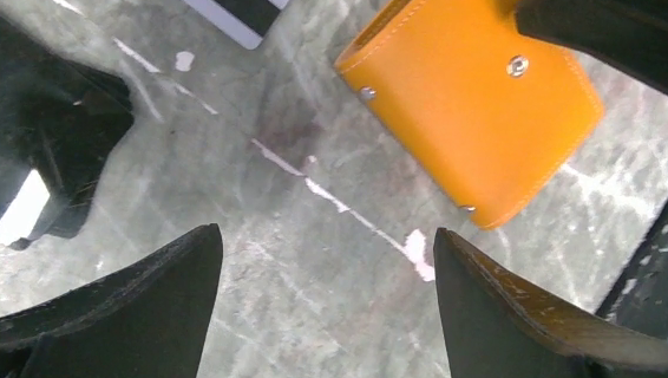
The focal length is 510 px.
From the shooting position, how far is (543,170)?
8.84 inches

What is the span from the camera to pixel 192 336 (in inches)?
4.85

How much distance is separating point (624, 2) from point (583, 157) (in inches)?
5.06

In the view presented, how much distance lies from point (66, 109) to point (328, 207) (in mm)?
103

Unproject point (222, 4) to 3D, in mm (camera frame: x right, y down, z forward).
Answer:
(-39, -65, 177)

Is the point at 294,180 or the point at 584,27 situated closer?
the point at 584,27

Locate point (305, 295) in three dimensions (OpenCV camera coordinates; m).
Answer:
(-0.012, 0.045, 0.218)

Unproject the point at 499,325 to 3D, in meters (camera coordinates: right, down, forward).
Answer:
(0.028, 0.023, 0.085)

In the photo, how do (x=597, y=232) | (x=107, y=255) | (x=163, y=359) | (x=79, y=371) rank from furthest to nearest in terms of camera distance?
1. (x=597, y=232)
2. (x=107, y=255)
3. (x=163, y=359)
4. (x=79, y=371)

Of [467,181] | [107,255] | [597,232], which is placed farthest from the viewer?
[597,232]

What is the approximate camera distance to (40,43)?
0.539ft

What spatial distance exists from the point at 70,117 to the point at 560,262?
0.785 ft

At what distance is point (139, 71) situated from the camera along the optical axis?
0.177 m

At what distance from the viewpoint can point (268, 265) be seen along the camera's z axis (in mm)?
209

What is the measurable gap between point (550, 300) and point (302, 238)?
13.1 centimetres

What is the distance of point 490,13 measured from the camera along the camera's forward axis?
0.643 ft

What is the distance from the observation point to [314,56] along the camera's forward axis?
0.198 metres

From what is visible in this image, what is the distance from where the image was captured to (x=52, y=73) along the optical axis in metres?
0.164

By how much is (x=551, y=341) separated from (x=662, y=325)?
303mm

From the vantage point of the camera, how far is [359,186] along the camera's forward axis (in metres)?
0.217

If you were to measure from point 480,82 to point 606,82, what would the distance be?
0.097 m

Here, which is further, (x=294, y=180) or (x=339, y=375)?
(x=339, y=375)

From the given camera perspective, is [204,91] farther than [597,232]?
No
